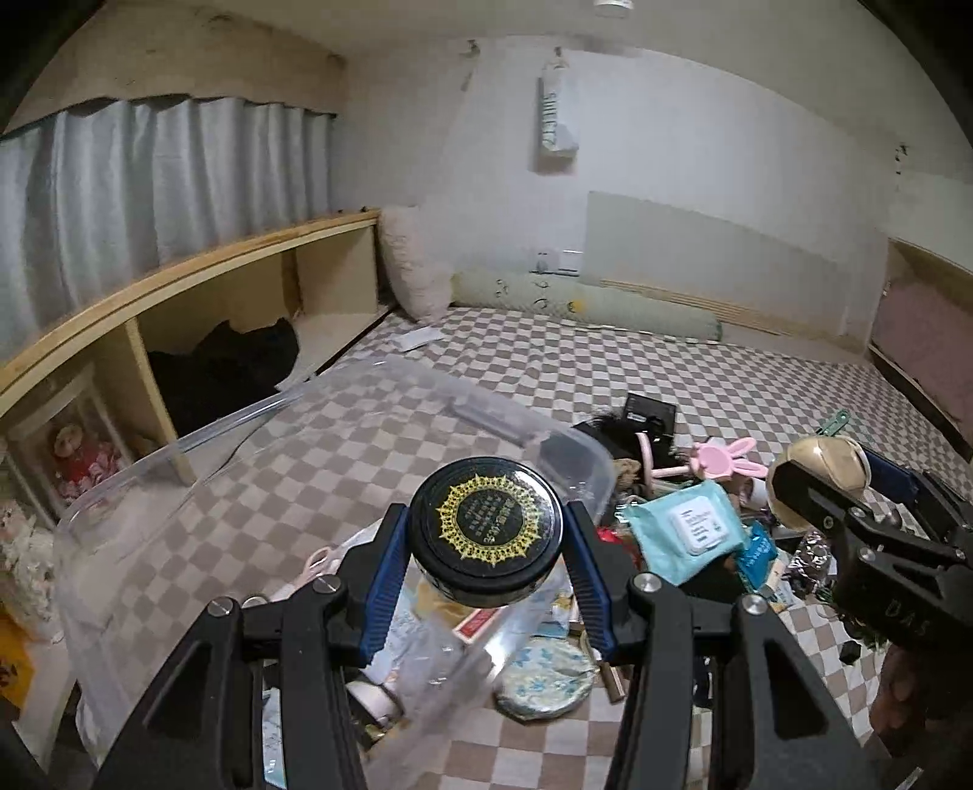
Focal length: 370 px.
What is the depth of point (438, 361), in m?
0.81
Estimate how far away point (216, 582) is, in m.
0.32
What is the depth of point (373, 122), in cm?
92.5
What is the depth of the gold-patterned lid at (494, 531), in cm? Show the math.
Real size ≈ 4.5 cm
Edges: (407, 529), (562, 534)
Size in the image = √((562 - 407)² + (534 - 529)²) = 155 px
Distance = focal length × real size / size in the image = 370 × 4.5 / 155 = 10.7 cm
